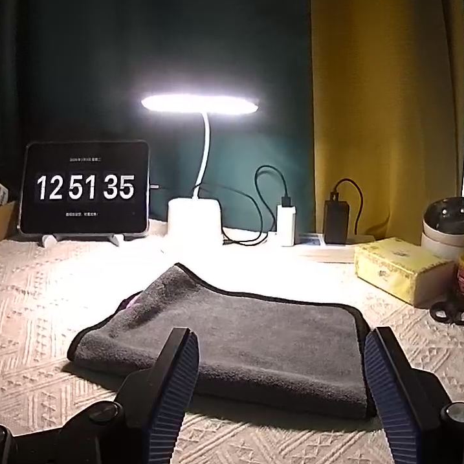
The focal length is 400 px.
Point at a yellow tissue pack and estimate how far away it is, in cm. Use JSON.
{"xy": [400, 266], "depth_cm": 52.2}
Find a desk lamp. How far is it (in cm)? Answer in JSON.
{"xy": [195, 220], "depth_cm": 67.3}
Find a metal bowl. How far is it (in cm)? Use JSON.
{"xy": [457, 220], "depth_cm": 59.9}
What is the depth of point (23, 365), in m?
0.330
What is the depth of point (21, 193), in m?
0.619
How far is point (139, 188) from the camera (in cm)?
69.1
